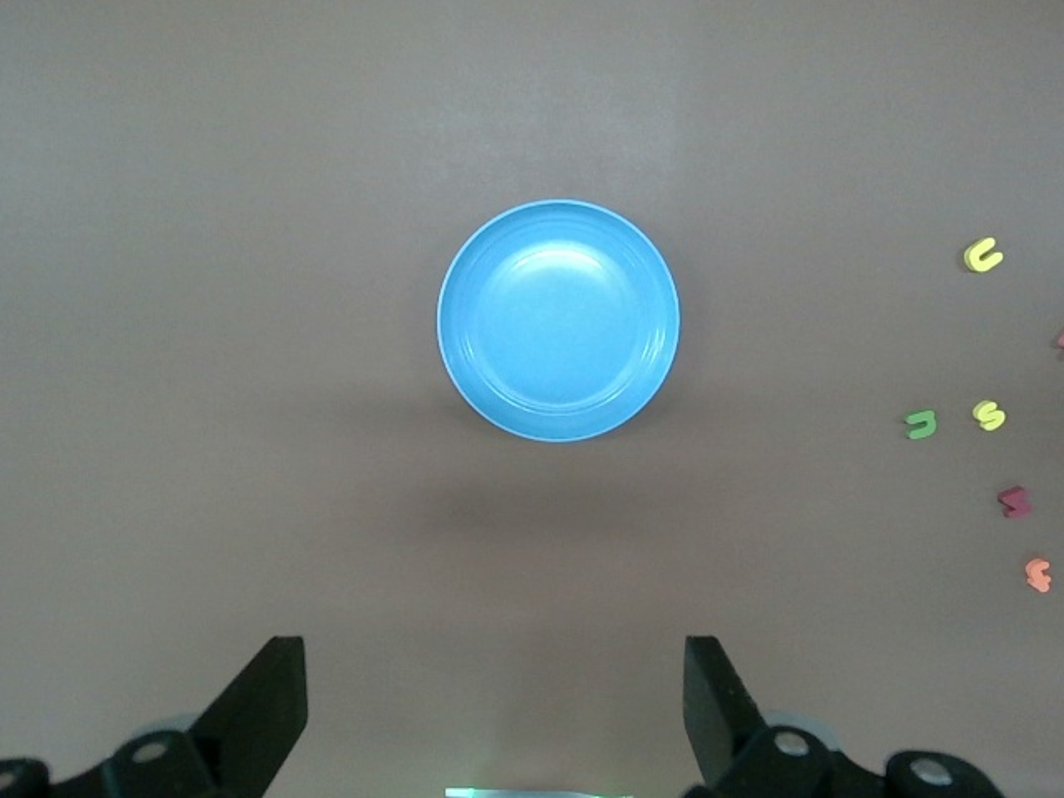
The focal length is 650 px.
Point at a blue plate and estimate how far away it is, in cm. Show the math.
Position in the image: (559, 306)
Edge pixels: (472, 406), (644, 234)
Apparent size = sqrt((644 - 472)**2 + (406 - 234)**2) = 243 px
Physical size ~ 19.6 cm
Depth = focal length * physical size / apparent size = 650 * 19.6 / 243 = 52.4 cm
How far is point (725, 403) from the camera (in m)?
0.562
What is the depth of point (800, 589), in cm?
60.1
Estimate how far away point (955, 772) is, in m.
0.093
